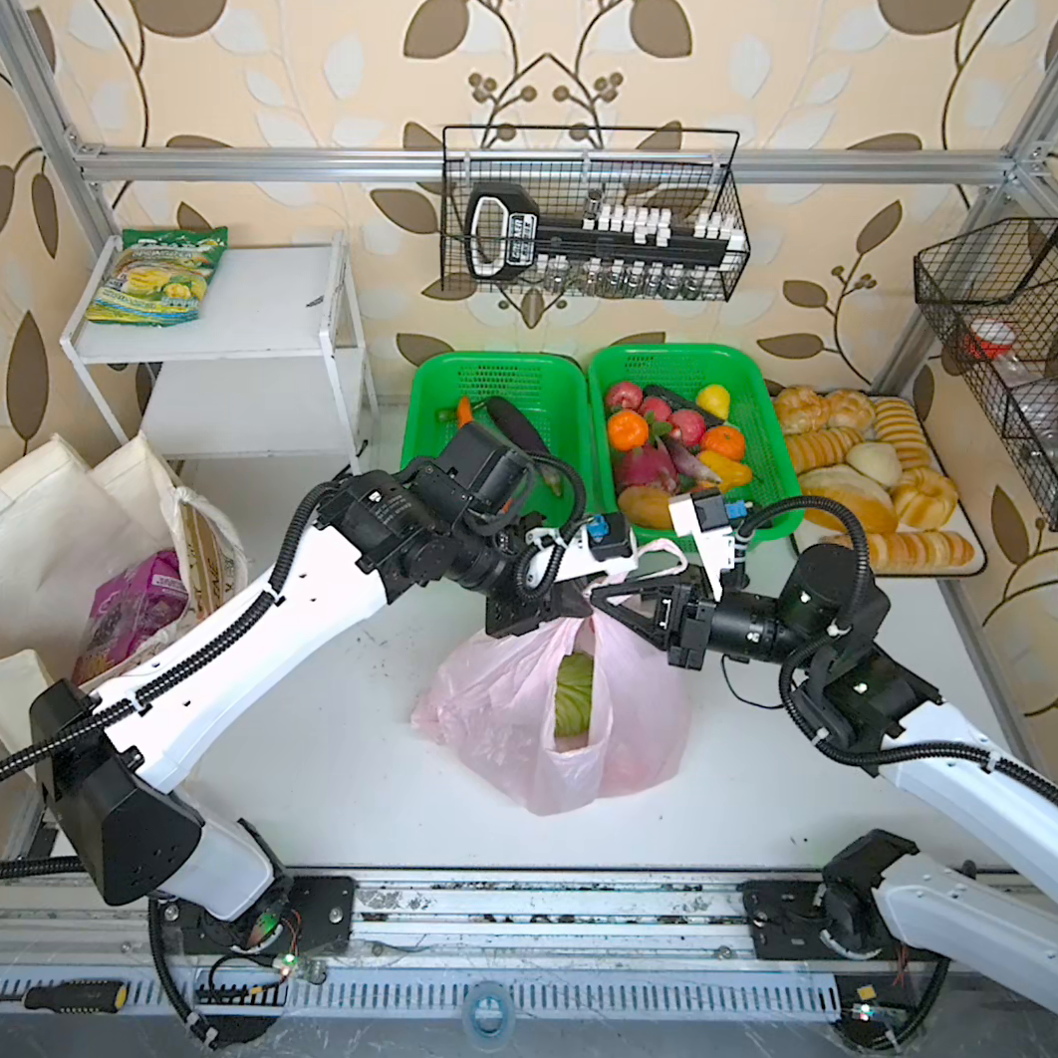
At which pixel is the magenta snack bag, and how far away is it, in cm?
(150, 593), 83.8 cm
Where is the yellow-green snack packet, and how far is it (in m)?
(158, 278), 0.854 m
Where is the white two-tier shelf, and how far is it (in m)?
(273, 360), 0.825 m
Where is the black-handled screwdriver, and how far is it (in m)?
(86, 995), 0.693 m
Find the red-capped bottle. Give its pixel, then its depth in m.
(991, 340), 0.821 m
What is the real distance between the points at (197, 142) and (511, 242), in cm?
43.0
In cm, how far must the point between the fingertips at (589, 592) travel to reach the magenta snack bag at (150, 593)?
50.7
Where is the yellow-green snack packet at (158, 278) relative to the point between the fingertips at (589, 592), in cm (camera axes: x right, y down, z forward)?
-47.4, -33.5, 18.9
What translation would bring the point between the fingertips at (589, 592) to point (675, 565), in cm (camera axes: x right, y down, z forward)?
7.4, -2.7, -1.9
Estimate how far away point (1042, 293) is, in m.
0.859
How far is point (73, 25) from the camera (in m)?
0.832
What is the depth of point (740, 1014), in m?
0.704
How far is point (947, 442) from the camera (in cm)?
112.4
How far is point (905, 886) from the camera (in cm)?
62.1
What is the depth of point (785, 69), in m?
0.857
